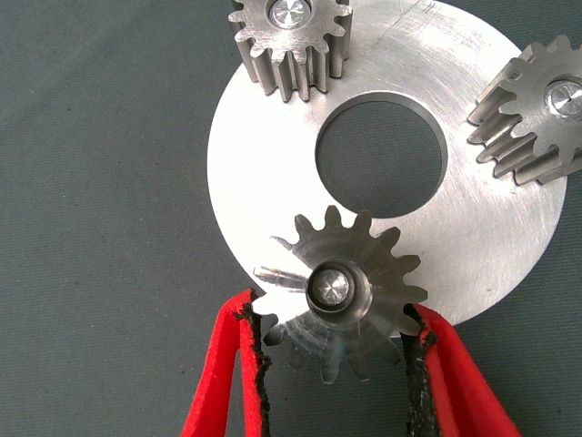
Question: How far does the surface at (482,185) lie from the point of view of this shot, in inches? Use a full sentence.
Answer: The surface at (482,185) appears at a camera distance of 5.3 in.

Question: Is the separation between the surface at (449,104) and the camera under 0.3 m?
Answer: Yes.

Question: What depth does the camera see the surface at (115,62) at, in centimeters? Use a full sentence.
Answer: The surface at (115,62) sits 15.5 cm from the camera.

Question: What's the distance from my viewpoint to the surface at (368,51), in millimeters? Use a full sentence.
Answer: Looking through the camera, the surface at (368,51) is about 144 mm away.

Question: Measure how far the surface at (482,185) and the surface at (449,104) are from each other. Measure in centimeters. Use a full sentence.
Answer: The surface at (482,185) and the surface at (449,104) sit about 3.5 cm from each other.

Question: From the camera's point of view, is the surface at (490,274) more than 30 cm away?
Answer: No.

